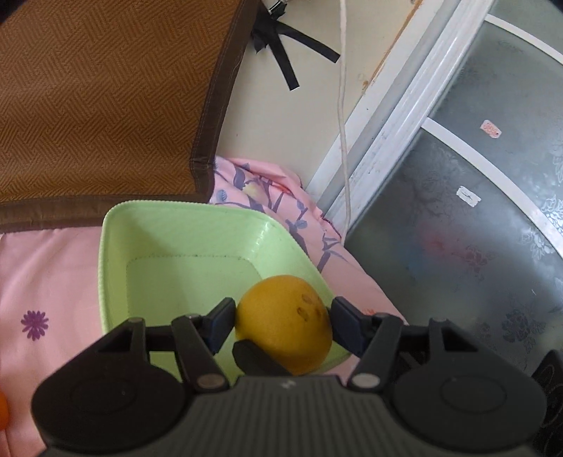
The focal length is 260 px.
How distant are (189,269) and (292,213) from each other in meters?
0.225

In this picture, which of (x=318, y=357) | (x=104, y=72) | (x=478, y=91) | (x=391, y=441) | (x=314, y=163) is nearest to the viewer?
(x=391, y=441)

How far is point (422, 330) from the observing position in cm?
8.9

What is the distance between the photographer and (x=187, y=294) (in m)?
0.215

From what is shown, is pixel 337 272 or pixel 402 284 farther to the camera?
pixel 402 284

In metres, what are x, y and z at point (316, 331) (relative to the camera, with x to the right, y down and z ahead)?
(0.015, 0.047, 0.130)

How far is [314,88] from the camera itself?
37.8cm

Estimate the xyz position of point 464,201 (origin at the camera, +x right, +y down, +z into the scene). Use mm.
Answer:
(279, -63, 342)

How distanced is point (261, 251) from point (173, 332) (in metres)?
0.194

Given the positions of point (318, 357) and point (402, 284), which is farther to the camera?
point (402, 284)

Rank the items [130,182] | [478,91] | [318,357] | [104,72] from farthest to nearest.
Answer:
1. [478,91]
2. [130,182]
3. [104,72]
4. [318,357]

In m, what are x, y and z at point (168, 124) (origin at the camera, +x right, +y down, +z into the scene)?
(-0.145, -0.142, 0.272)

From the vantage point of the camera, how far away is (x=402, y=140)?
1.309 feet

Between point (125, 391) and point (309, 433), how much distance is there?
4.6cm

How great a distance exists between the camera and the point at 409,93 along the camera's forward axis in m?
0.386

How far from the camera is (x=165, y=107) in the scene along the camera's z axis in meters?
0.254

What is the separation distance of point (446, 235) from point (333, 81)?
0.321 m

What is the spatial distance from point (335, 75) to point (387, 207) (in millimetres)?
254

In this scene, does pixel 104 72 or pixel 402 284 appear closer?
pixel 104 72

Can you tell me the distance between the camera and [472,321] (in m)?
0.341

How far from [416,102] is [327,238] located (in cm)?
28.9

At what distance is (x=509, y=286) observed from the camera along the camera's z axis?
0.956 ft

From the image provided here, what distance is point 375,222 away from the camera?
0.472 metres
